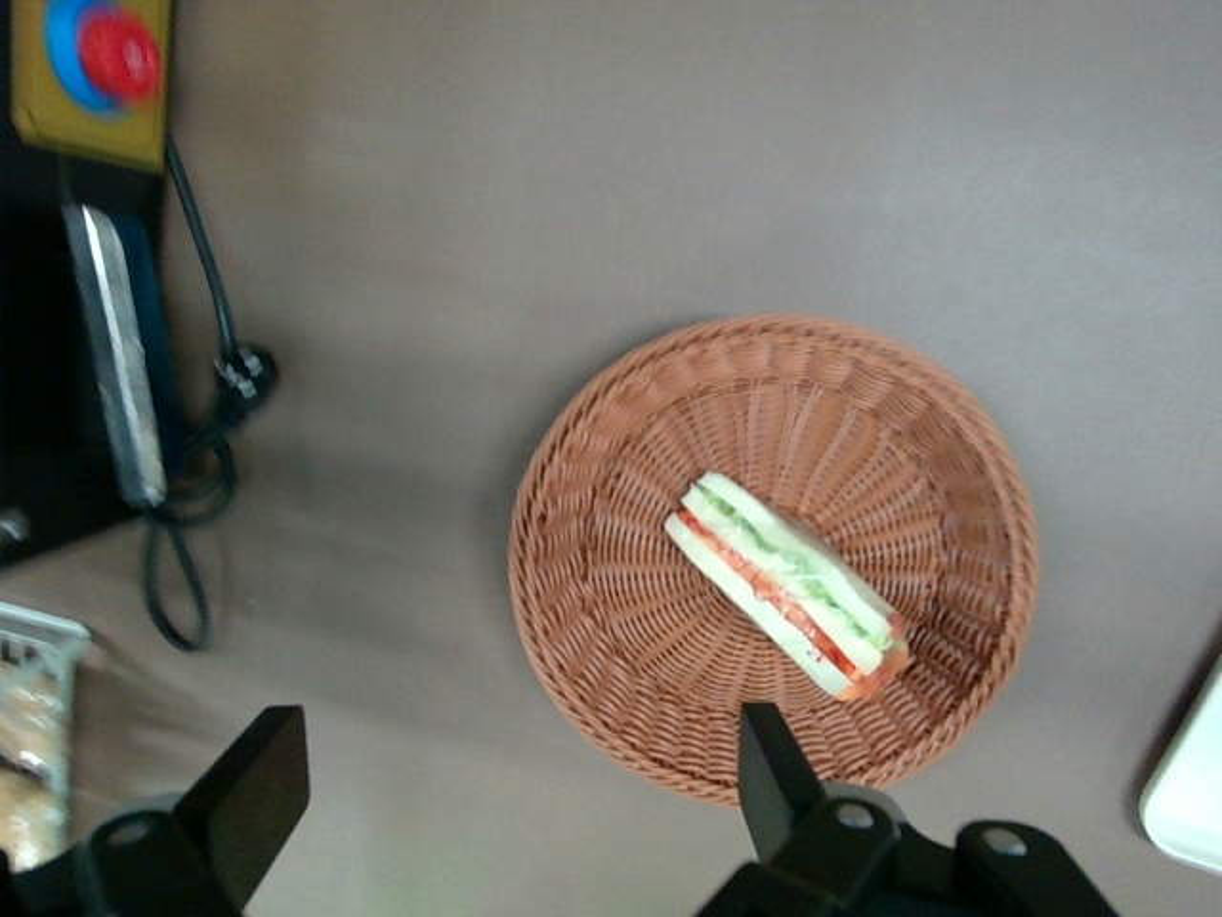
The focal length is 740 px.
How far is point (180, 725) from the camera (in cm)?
55.5
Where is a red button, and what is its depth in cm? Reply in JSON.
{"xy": [98, 79], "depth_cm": 37.4}
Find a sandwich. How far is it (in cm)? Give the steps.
Position in the image: (787, 612)
Edge pixels: (690, 485), (889, 681)
Size in pixels = sqrt((889 - 690)**2 + (681 - 485)**2) = 279 px
True size ~ 15.0 cm
Distance from the camera = focal length * true size / size in pixels = 740 * 15.0 / 279 = 39.8 cm
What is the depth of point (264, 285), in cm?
46.6
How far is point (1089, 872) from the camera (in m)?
0.494
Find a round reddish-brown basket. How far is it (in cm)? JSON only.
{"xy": [611, 650], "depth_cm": 48.0}
